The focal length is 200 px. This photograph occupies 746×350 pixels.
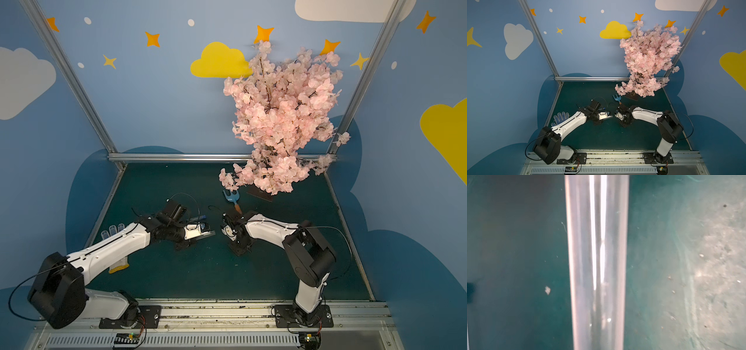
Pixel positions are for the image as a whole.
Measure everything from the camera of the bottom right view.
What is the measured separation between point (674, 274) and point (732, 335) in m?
0.065

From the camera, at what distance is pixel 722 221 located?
171 millimetres

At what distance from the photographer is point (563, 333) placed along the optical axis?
177mm

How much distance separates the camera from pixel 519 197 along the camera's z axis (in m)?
0.187

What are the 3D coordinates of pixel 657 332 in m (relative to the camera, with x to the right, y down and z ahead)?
(0.044, 0.057, 0.171)

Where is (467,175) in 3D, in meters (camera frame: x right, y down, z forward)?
(-0.138, -0.080, 0.192)

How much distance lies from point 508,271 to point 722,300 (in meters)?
0.192

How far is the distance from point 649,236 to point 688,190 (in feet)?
0.161

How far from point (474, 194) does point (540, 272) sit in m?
0.099

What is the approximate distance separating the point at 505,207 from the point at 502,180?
0.082 ft

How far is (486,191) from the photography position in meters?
0.190

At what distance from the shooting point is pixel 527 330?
0.180 m

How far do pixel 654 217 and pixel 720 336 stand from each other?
0.108 meters

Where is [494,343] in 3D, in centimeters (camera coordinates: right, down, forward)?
(-10.8, 7.3, 18.3)

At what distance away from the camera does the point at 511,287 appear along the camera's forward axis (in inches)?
7.23

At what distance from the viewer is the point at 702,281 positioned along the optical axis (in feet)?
0.558

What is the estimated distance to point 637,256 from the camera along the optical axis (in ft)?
0.575

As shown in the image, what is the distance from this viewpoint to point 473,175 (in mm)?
192
